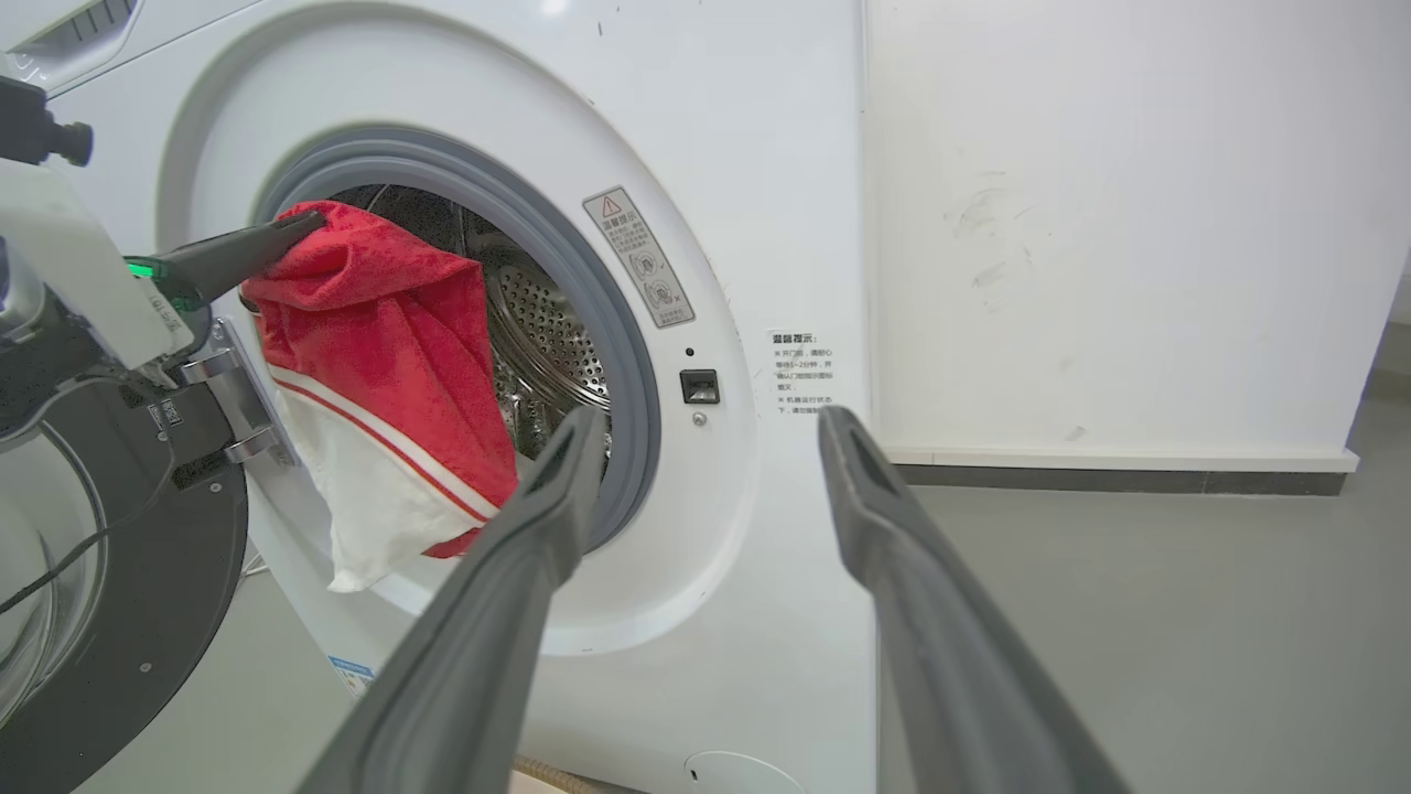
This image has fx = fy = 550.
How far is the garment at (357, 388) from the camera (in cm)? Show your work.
Actual size ≈ 12.5 cm
Endpoints: (279, 411), (489, 350)
Apparent size = √((489 − 279)² + (411 − 350)²) = 219 px
Depth = focal length × actual size ÷ apparent size = 550 × 12.5 ÷ 219 = 31.4 cm
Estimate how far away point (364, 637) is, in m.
0.568
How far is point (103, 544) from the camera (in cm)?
38.7
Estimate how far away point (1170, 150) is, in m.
0.640
